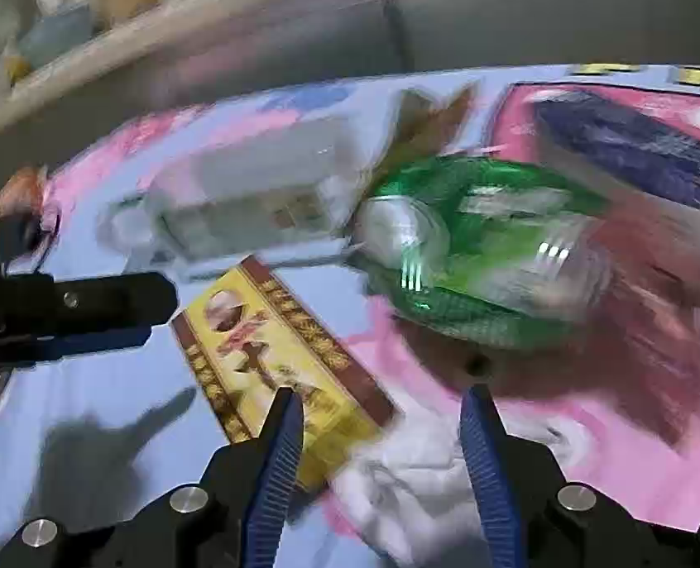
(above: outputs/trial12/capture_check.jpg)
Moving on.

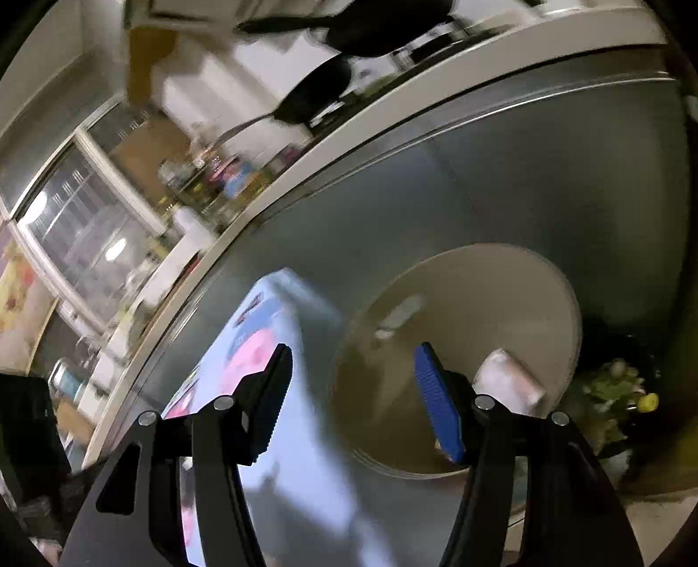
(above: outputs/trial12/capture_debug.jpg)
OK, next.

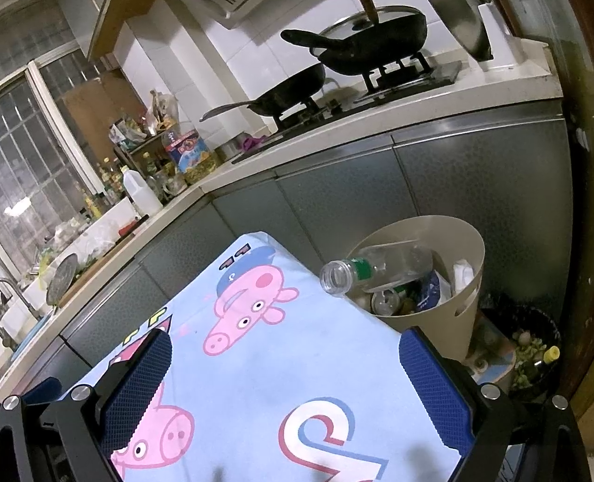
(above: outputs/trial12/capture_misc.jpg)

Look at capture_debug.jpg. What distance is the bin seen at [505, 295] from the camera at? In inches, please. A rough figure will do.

9

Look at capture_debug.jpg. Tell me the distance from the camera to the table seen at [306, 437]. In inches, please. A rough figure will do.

7

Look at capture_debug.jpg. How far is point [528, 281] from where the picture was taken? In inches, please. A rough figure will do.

8

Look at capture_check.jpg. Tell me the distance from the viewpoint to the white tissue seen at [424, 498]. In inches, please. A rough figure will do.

7

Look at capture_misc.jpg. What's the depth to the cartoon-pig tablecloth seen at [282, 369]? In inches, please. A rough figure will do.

12

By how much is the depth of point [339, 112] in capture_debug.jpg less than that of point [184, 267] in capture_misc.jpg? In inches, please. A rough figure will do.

13

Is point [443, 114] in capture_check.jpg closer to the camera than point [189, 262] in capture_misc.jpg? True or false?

true

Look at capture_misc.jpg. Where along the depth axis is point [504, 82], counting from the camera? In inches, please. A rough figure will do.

13

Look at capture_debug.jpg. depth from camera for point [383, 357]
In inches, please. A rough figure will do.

11

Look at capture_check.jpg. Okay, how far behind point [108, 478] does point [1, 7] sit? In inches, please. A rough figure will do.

38

